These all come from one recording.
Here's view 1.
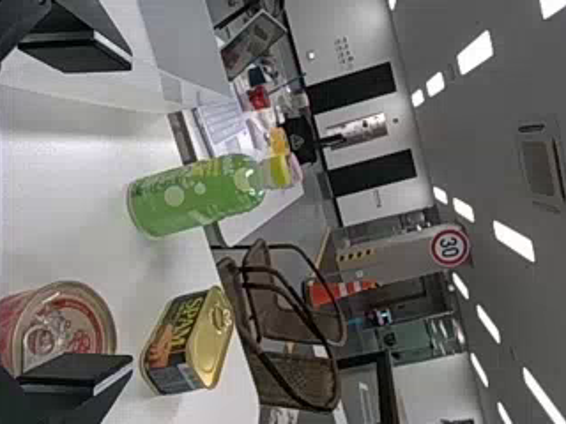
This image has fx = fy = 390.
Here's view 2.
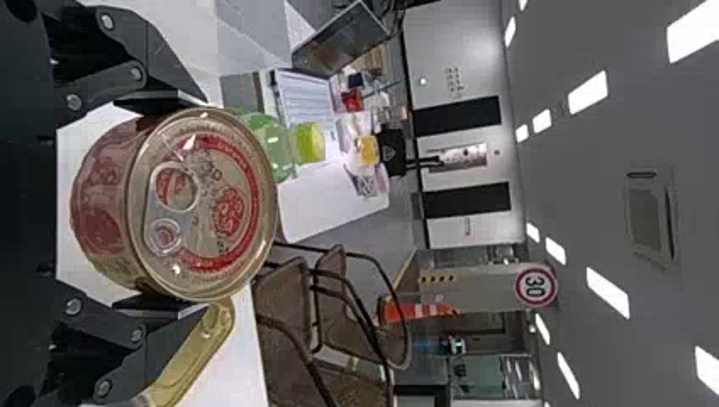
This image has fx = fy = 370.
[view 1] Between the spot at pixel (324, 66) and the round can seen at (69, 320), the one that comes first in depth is the round can seen at (69, 320).
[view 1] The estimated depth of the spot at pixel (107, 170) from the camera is 0.37 m.
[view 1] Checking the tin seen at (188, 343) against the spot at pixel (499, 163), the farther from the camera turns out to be the spot at pixel (499, 163).
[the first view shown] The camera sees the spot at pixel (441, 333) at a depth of 7.82 m.
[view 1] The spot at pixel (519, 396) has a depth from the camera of 5.06 m.
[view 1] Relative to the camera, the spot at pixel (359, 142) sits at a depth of 7.92 m.
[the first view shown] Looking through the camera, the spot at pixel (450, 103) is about 5.35 m away.
